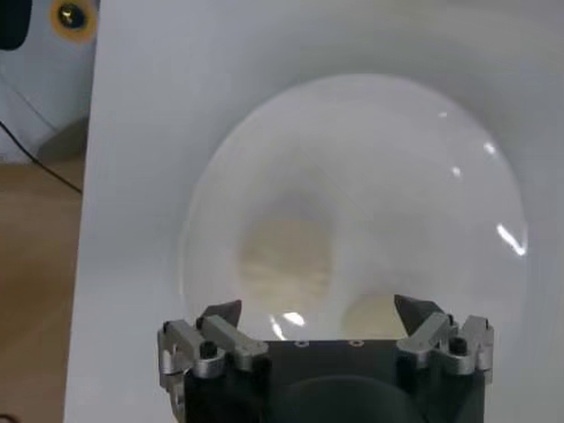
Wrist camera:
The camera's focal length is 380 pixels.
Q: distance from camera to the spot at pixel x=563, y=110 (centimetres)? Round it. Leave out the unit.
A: 37
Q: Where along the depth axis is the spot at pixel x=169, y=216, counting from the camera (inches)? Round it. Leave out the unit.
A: 12
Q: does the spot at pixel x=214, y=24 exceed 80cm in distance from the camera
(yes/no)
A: No
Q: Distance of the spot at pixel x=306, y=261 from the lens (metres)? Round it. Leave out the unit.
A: 0.33
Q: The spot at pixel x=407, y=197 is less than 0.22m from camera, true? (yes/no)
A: No
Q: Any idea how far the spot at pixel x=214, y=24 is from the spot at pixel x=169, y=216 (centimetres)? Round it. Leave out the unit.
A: 16
